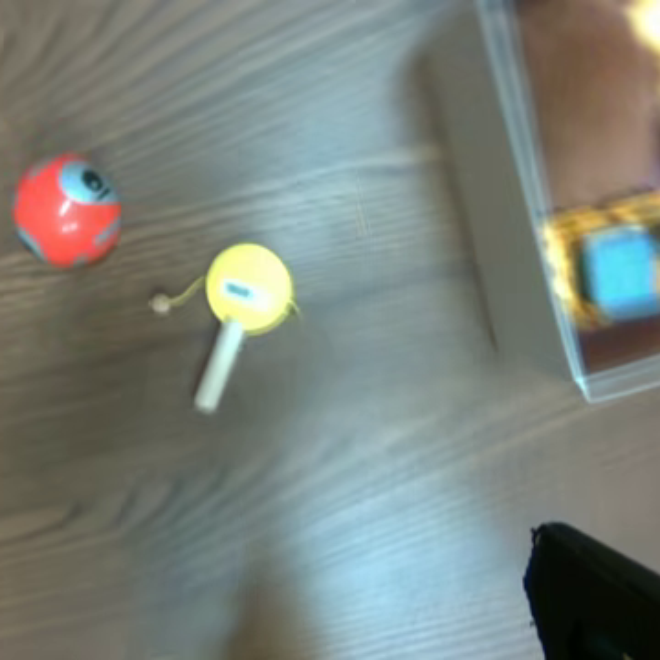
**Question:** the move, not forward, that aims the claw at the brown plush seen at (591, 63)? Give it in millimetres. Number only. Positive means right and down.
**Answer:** [+155, -64]

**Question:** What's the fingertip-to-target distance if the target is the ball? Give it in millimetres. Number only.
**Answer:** 242

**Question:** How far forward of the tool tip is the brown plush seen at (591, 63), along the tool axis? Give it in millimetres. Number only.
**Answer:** 216

